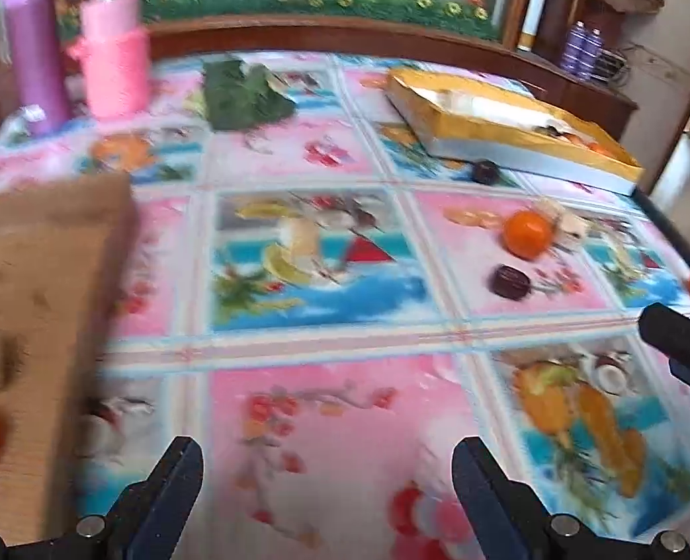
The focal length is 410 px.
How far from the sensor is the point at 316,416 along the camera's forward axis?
0.172 meters

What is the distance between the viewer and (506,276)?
0.771 ft

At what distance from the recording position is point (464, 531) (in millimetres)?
139

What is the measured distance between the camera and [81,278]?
8.24 inches

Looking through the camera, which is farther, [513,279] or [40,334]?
[513,279]

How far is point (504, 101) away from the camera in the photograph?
1.661 ft

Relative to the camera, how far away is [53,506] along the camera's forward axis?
0.100 meters

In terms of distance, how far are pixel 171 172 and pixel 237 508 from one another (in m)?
0.263

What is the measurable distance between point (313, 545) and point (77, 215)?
0.833 feet

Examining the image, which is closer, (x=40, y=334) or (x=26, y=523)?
(x=26, y=523)

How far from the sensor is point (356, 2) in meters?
1.113

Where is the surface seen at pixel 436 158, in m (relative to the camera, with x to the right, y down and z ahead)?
(0.087, -0.117, 0.370)

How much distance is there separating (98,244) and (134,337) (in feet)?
0.289

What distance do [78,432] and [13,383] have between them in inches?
2.24

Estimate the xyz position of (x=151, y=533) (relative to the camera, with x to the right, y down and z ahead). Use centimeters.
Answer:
(-4.0, 5.1, 6.5)

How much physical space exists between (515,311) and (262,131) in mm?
277

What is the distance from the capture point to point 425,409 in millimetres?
181

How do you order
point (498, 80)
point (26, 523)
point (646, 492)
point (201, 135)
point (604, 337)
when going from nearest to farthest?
point (26, 523) < point (646, 492) < point (604, 337) < point (201, 135) < point (498, 80)

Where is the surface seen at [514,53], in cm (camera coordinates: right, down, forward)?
(61.6, -84.5, 123.3)

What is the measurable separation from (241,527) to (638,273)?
1.192 ft

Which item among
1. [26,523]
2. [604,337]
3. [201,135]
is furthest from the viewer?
[201,135]

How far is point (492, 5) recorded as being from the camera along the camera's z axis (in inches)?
45.70

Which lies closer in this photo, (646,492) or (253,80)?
(646,492)
